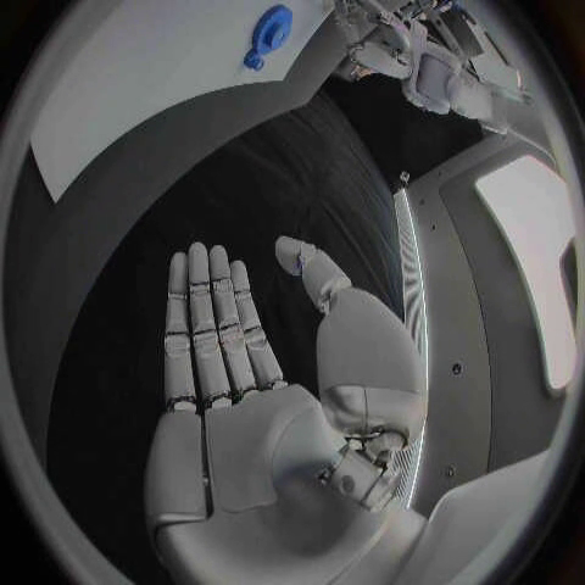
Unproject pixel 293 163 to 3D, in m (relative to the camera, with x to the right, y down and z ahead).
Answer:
(0.034, -0.625, 0.887)

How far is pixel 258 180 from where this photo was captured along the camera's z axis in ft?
2.29

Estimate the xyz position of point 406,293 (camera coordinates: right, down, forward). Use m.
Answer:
(1.380, 0.010, 1.616)

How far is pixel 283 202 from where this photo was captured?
76.7 cm

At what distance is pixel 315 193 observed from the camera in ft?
3.14

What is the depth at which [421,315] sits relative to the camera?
1.48 meters

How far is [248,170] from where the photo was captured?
669 mm

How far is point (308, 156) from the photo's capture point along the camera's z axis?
101.4 centimetres

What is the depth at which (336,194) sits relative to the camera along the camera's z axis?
3.703 feet

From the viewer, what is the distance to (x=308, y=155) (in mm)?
1017

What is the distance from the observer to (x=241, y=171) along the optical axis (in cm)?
64.7
